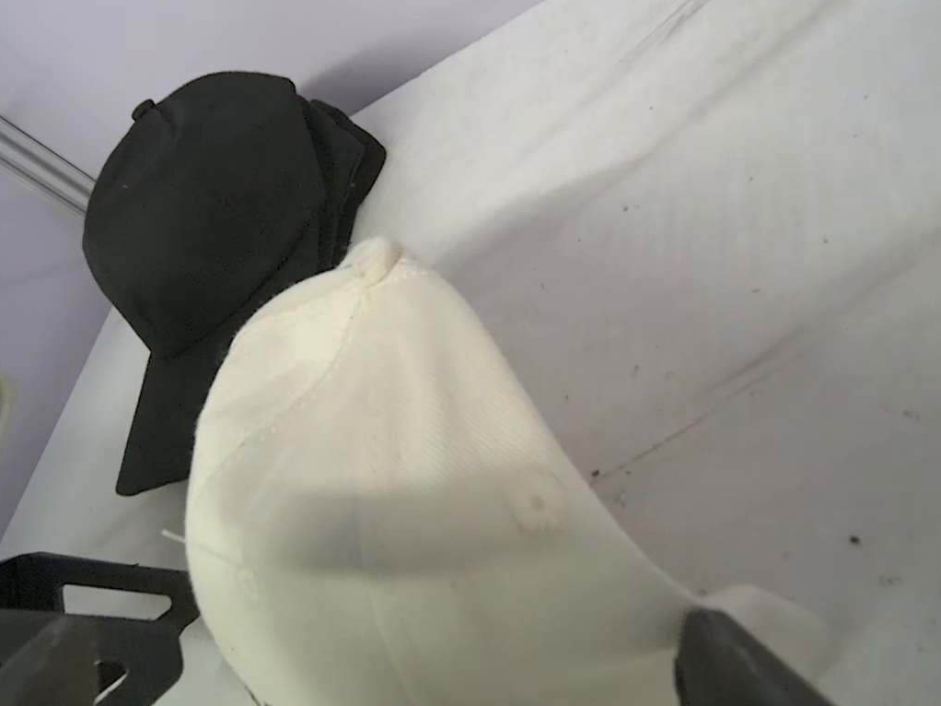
For the fingertips to be even with the black cap, the arm must advance 0.253 m.
Measured against the claw, the black cap lies left.
